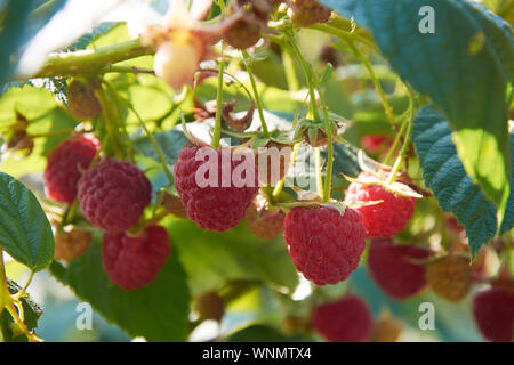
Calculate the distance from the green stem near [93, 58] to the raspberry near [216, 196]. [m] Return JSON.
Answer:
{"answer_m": 0.051}
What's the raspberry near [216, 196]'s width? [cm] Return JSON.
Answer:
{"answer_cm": 2.2}
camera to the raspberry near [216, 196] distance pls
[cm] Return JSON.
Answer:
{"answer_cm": 24.6}
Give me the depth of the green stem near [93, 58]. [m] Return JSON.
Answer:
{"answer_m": 0.255}
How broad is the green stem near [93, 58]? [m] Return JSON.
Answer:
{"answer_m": 0.006}
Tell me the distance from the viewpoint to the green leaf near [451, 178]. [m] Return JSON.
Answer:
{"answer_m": 0.264}
